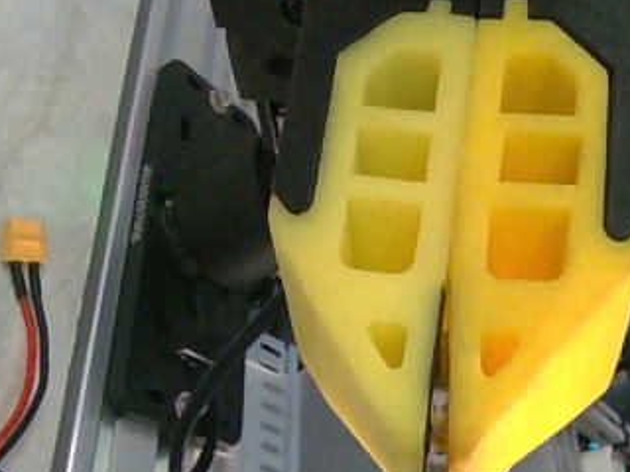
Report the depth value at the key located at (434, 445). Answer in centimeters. 9.2
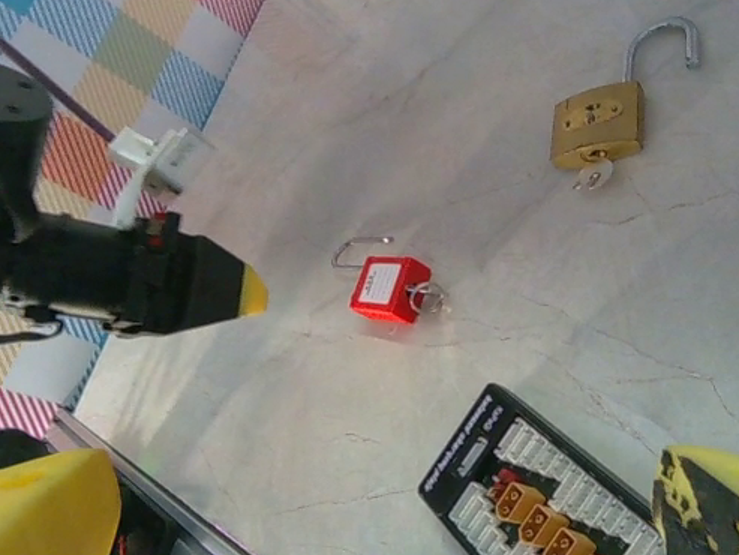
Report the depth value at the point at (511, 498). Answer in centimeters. 24.8
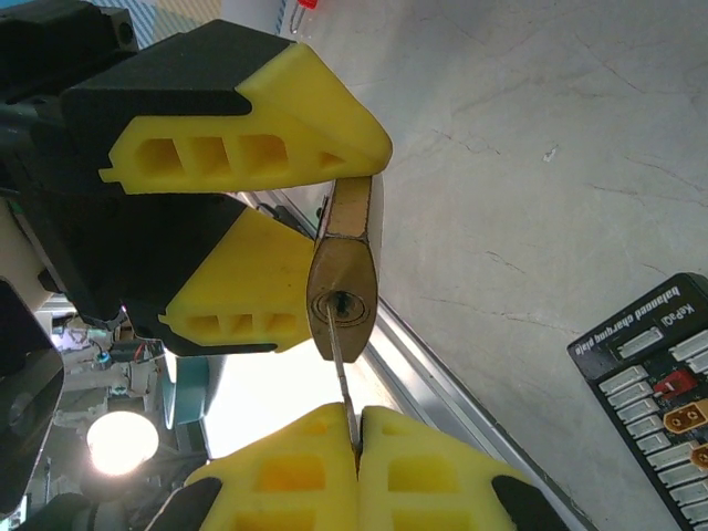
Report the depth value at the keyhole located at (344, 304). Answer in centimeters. 10.7
